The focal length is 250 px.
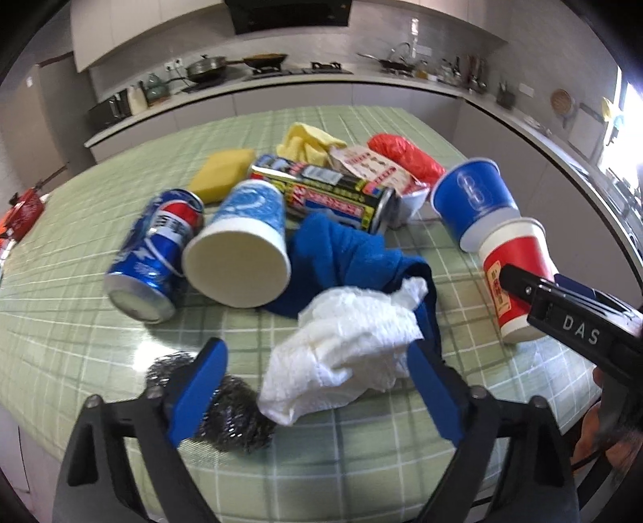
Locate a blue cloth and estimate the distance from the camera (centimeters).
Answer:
(346, 254), 15.1 centimeters

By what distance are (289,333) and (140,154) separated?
54.6cm

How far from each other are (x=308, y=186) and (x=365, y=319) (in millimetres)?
127

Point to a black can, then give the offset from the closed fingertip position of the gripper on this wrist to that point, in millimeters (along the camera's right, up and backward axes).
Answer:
(326, 193), offset (10, 98, -56)

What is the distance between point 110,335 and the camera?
159mm

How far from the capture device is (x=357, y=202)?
0.177m

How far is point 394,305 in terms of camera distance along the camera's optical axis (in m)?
0.120

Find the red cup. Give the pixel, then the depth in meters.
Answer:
(519, 253), 0.127 meters

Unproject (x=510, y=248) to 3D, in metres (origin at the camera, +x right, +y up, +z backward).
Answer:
(0.140, 0.018, -0.132)

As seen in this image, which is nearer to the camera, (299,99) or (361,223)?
(361,223)

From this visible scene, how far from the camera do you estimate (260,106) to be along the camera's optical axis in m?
1.290

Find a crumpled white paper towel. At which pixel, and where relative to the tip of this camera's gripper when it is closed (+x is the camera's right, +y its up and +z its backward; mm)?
(346, 350), offset (15, 1, 27)

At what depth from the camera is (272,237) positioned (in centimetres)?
14.0

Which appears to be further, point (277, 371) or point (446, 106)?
point (446, 106)

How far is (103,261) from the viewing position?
0.214m

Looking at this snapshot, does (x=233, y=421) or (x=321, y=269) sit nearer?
(x=233, y=421)

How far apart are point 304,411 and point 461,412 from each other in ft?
0.257

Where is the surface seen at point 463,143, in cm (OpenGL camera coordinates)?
(113.5, 98.8, -140.5)

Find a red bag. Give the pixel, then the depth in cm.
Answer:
(402, 153), 23.1 cm

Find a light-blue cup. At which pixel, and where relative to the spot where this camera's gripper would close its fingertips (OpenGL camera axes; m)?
[241, 258], offset (-0.043, 0.044, -0.013)

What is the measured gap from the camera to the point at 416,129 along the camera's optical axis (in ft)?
1.287

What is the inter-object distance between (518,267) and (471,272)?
0.069 meters

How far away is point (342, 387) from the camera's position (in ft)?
0.392
